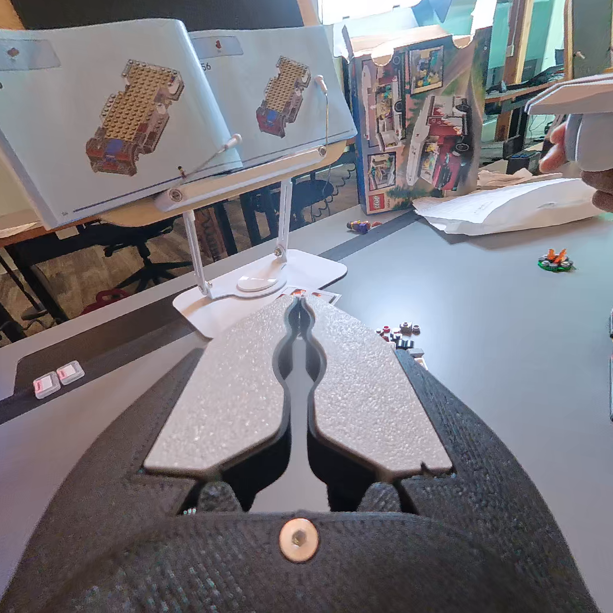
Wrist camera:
Q1. Give the depth of the white paper bag at (510,207) relative to the camera.
1. 88.8 cm 2. 45.9 cm 3. 23.7 cm
A1. 2

Q2. For my depth test, please say which of the surface at (26,63) and the small campfire build at (556,261) is the farther object.
1. the small campfire build at (556,261) 2. the surface at (26,63)
A2. 1

Q3. So how far away from us is the grey table at (457,310) in this picture?
1. 70.9 cm 2. 34.4 cm 3. 8.1 cm 4. 16.7 cm
A3. 2

Q4. How far is the white paper bag at (510,207) from the small campfire build at (556,261)?
1. 1.1 cm 2. 11.8 cm 3. 2.5 cm 4. 5.4 cm
A4. 2

Q5. Which is further off, the open instruction booklet at (126,112) or the toy set box at (415,124)?
1. the open instruction booklet 2. the toy set box
A5. 2

Q6. As seen in the photo, which lies farther from the camera: the surface at (234,182) or the surface at (104,164)?
1. the surface at (234,182) 2. the surface at (104,164)
A6. 1

Q7. need distance the surface at (234,182) to the toy set box at (415,124)
1. 12.3 cm 2. 42.5 cm 3. 18.6 cm 4. 28.1 cm
A7. 2

Q8. depth of the surface at (149,588)
1. 2.1 cm 2. 3.0 cm 3. 1.4 cm 4. 4.2 cm
A8. 4

